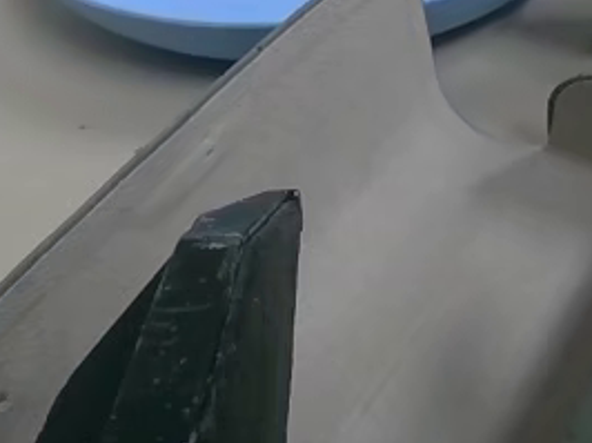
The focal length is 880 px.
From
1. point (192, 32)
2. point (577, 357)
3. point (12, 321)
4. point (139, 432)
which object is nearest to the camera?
point (139, 432)

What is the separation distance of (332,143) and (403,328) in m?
0.04

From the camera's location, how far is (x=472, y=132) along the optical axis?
200mm

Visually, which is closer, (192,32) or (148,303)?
(148,303)

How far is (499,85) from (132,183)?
0.370 feet

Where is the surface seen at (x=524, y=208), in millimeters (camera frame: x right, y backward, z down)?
(49, -186, -3)

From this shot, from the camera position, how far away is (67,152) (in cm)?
22.6

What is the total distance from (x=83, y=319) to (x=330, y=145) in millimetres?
65

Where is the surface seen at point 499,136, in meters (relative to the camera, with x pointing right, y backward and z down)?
(0.047, -0.199, -0.019)

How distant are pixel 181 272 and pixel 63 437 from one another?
18mm

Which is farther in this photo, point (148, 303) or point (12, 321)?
point (12, 321)

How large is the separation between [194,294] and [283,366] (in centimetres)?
2.7

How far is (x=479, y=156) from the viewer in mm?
195

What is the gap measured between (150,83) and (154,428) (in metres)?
0.18

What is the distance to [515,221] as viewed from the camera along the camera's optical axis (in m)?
0.18

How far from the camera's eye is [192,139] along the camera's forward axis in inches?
5.57

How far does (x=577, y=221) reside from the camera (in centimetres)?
18.1

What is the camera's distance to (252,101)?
0.15m

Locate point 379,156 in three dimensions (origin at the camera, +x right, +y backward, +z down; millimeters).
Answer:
(18, -189, -14)

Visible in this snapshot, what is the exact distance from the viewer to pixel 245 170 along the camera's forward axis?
0.16 metres

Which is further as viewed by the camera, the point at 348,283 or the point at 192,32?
the point at 192,32

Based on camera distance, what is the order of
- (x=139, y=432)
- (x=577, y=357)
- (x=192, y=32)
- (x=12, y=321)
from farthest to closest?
1. (x=192, y=32)
2. (x=577, y=357)
3. (x=12, y=321)
4. (x=139, y=432)

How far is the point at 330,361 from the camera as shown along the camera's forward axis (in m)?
0.17
